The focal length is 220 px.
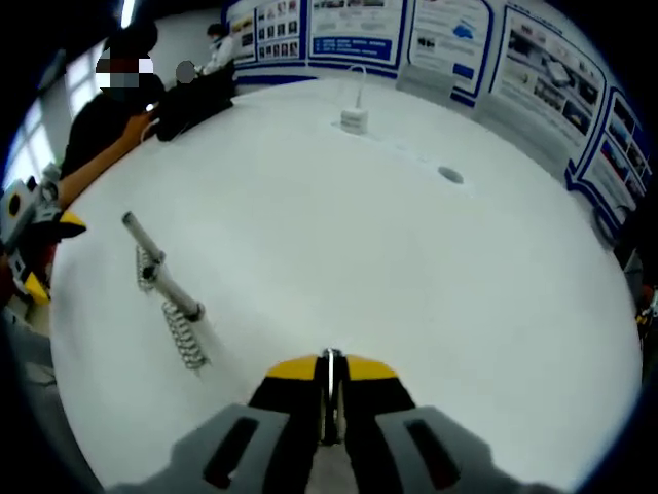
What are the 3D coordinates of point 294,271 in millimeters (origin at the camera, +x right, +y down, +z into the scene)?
(-28, 12, 155)

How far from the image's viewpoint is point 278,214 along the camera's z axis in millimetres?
189

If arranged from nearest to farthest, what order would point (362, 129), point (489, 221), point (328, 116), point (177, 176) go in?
point (489, 221) → point (177, 176) → point (362, 129) → point (328, 116)

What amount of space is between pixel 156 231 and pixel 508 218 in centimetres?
42.5

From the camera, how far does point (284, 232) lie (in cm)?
17.7

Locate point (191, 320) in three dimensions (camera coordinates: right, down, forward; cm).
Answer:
(-9.9, 4.6, 12.3)

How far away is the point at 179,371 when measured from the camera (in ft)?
0.34

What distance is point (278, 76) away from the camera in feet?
7.44

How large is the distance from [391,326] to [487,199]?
238 millimetres

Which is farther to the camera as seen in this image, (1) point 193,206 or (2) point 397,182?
(2) point 397,182

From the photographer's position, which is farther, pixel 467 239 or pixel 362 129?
pixel 362 129

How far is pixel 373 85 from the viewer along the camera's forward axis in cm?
67.5

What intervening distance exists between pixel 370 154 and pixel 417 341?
0.24 m

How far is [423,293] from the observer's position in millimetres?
149

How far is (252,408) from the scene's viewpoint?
0.178 ft

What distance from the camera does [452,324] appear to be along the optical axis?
0.14 meters

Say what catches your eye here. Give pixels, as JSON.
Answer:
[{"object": "thin metal pin", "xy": [331, 373]}]

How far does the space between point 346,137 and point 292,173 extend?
0.427ft
